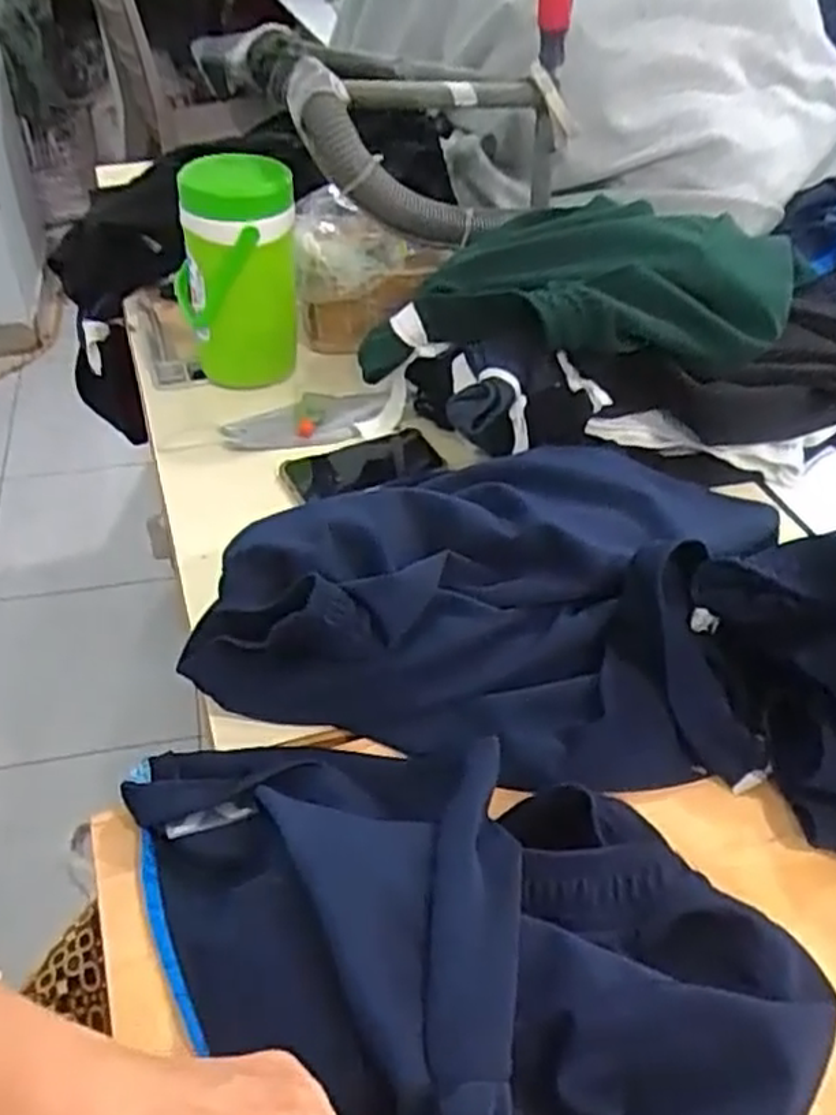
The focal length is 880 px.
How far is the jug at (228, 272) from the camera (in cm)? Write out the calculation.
Opposite edges: (236, 153), (236, 389)
True span ≈ 24.2 cm
Span in the image = 389 - 153 = 236 px
Depth = focal length × true span / span in the image = 880 × 24.2 / 236 = 90.2 cm
